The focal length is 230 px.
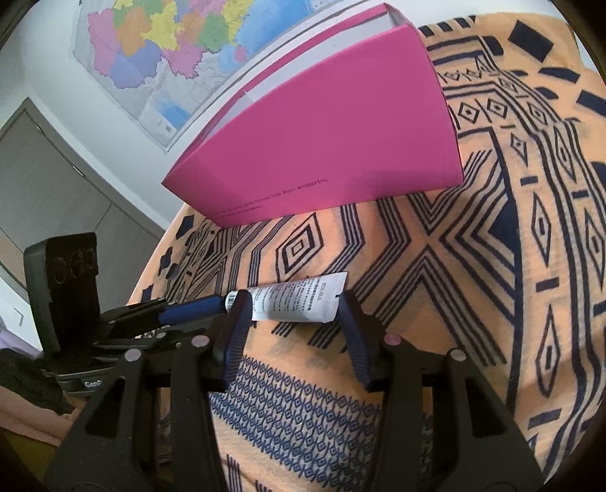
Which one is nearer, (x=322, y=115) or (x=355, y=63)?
(x=355, y=63)

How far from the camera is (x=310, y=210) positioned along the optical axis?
20.6 centimetres

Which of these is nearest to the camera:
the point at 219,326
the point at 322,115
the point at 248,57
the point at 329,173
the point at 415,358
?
the point at 415,358

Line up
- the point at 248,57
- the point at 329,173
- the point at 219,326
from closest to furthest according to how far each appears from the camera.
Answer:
1. the point at 219,326
2. the point at 329,173
3. the point at 248,57

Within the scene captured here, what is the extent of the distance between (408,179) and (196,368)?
0.152 meters

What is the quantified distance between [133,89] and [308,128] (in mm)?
697

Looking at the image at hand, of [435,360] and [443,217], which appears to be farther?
[443,217]

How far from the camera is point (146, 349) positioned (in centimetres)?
10.6

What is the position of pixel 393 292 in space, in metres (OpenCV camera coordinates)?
(0.054, 0.030, 0.116)

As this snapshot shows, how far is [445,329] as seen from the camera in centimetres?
8.6

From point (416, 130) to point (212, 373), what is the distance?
143mm

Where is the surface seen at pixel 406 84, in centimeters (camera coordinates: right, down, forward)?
(5.3, -7.2, 8.2)

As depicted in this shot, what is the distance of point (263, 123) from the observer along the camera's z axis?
5.23 inches

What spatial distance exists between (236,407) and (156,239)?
1467mm

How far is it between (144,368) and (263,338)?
0.104 metres

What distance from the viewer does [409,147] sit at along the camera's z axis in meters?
0.115

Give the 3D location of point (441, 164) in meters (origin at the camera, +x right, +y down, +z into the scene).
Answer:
(0.089, -0.044, 0.114)

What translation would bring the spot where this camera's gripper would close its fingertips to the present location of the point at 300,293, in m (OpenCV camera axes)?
(0.003, -0.003, 0.009)

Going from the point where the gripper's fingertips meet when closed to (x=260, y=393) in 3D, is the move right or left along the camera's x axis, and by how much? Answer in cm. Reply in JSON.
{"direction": "left", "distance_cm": 2.3}

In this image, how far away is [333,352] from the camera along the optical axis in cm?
11.7

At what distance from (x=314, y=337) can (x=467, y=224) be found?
11.2cm

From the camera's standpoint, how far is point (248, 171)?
18.0 cm

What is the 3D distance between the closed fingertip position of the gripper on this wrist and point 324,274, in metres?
0.035

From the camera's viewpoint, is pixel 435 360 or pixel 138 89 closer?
pixel 435 360

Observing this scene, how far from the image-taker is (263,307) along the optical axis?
14.8 centimetres

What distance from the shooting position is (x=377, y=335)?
79 mm

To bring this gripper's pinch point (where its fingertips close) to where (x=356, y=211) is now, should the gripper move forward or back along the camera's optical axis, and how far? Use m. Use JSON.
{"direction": "forward", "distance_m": 0.041}
